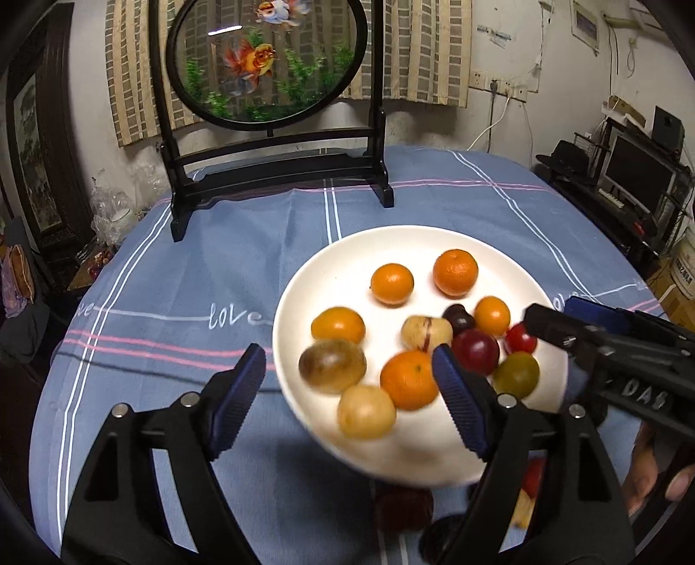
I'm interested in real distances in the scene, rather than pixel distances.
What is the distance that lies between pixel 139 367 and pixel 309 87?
0.414m

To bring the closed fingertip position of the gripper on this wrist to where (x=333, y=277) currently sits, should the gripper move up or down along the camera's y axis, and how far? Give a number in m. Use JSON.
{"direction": "up", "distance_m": 0.033}

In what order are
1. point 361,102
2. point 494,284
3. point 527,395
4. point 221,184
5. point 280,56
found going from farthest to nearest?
point 361,102 > point 221,184 > point 280,56 > point 494,284 > point 527,395

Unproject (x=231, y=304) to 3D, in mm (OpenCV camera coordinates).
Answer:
(-111, 27, 238)

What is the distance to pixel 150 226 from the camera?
0.360 metres

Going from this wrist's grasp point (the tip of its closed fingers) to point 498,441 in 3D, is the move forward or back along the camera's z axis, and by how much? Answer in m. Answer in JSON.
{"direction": "back", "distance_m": 0.075}

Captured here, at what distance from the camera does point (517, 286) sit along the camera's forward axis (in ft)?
0.776

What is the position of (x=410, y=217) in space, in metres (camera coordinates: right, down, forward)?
(0.092, -0.085, 0.375)

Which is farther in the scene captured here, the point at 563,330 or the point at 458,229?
the point at 458,229

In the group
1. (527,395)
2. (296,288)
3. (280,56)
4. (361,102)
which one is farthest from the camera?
(361,102)

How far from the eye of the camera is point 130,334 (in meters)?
0.212

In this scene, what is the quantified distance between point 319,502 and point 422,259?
9.82 inches

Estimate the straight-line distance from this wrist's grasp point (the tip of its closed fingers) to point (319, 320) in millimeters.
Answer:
71

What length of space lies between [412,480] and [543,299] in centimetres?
20.4

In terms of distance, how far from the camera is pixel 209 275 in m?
0.279

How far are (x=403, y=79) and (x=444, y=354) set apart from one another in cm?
100.0

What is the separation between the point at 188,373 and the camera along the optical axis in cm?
19.2

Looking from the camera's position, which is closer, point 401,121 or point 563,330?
point 563,330

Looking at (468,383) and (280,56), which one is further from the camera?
(280,56)

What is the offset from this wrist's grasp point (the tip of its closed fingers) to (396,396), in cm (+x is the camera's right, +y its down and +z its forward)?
(3.2, 4.4, 2.9)

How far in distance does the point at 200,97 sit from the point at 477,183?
492 mm

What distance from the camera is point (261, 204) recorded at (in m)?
0.400

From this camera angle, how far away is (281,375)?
0.167 m

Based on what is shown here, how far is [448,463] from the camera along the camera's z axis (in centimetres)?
13.4

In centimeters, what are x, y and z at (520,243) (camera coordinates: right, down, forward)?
(24.1, -4.5, 31.5)

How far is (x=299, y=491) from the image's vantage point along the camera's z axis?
133mm

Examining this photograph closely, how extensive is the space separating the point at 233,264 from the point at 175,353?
0.401 feet
